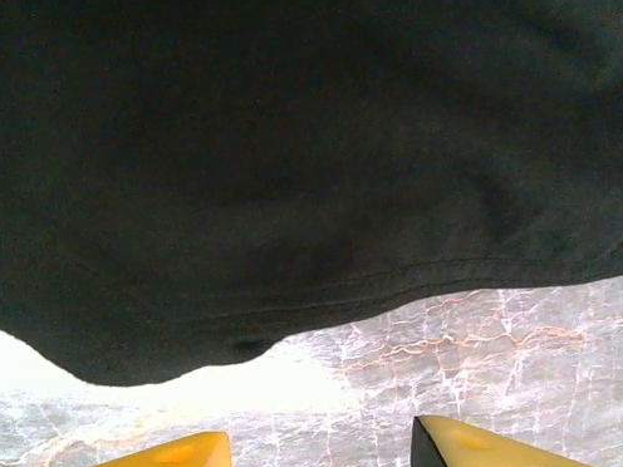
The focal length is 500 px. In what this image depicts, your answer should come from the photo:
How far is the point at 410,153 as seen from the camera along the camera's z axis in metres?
0.143

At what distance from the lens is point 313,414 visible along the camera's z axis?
15.9 centimetres

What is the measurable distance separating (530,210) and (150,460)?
131 mm

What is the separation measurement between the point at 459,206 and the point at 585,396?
0.367 feet

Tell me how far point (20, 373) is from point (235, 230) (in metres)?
0.068

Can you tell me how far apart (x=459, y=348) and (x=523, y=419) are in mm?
51

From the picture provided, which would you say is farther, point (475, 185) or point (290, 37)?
point (475, 185)

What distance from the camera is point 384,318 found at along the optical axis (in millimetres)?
158

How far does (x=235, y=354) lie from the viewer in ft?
0.472

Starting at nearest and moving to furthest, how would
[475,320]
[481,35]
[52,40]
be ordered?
1. [52,40]
2. [481,35]
3. [475,320]

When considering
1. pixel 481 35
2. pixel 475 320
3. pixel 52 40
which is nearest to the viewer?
pixel 52 40

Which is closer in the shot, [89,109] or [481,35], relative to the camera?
[89,109]

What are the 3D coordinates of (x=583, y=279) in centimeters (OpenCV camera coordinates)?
(9.9, 1.7, 17.8)

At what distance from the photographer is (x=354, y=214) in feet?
0.466

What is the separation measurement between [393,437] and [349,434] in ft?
0.059

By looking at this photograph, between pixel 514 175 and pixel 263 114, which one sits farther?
pixel 514 175

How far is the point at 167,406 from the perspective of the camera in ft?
0.468

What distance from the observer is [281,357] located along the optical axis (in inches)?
5.92

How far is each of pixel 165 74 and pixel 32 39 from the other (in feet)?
0.093

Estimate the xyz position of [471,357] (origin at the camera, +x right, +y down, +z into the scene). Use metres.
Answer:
(0.057, 0.044, 0.174)

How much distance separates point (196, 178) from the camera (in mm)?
127

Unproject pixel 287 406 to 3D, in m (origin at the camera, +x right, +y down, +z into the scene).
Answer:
(-0.008, 0.055, 0.155)

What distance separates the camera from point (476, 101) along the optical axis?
144mm
